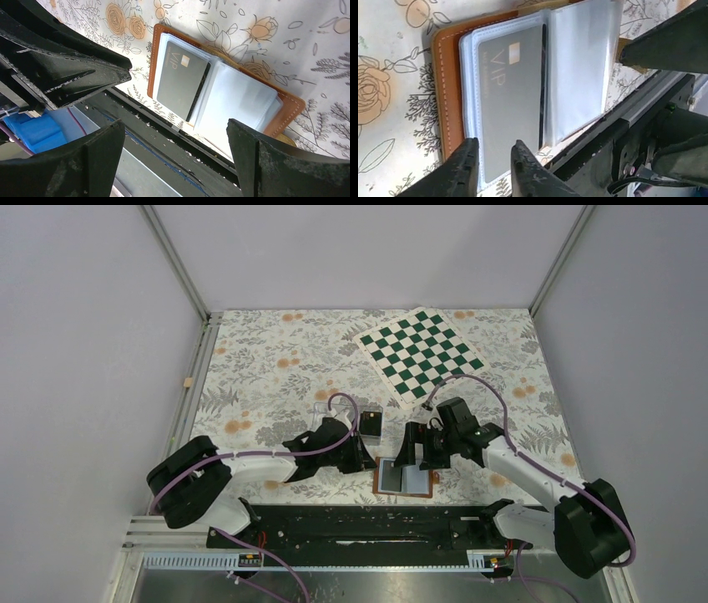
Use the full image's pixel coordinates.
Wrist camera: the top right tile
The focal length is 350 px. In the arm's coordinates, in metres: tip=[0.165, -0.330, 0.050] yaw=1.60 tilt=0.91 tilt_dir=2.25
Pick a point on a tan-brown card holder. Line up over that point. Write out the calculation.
Tan-brown card holder: pixel (447, 79)
Spot straight below the gripper: (442, 122)
Error right in the image ≈ 0.004 m
Error up in the image ≈ 0.022 m
Image right, in the arm's axes = (cos(yaw), sin(yaw)) = (cos(1.60), sin(1.60)) = (-0.029, 1.000)
Image up, in the arm's axes = (-sin(yaw), cos(yaw)) = (-1.000, -0.029)
Move = error right * image right + error up * image up = 0.004 * (-0.029, 1.000) + 0.022 * (-1.000, -0.029) = (-0.022, 0.003) m
New position = tip + move = (0.165, -0.330) + (-0.022, 0.003) = (0.143, -0.327) m
Distance to move = sqrt((-0.022)^2 + 0.003^2) = 0.022 m
Lined up before the move (within 0.02 m)? 0.022 >= 0.02, so no
